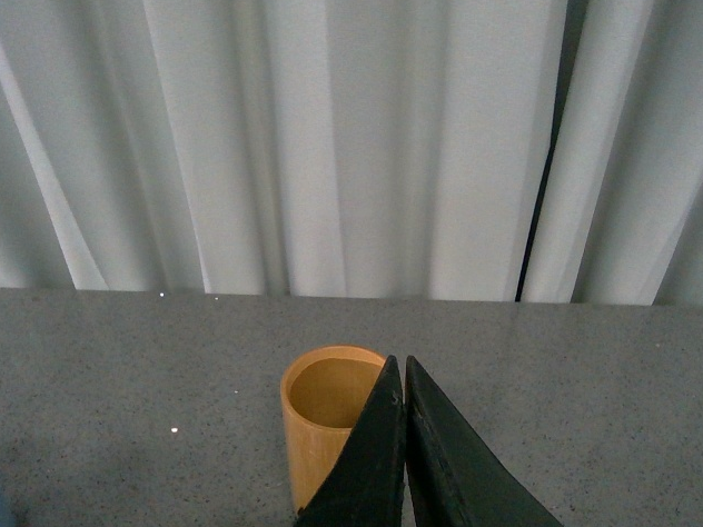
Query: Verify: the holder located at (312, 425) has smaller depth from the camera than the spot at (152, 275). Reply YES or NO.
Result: YES.
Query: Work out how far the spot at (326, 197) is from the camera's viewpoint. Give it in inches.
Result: 21.6 inches.
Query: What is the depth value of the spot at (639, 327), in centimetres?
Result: 56.0 centimetres.
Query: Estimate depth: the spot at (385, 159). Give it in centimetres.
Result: 53.3 centimetres.
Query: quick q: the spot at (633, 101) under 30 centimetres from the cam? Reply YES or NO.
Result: NO.
